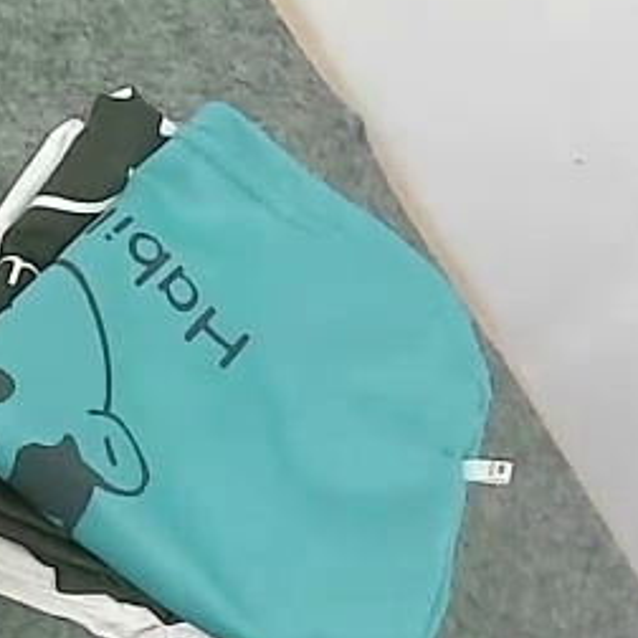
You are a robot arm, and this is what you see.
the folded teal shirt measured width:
13.9 centimeters
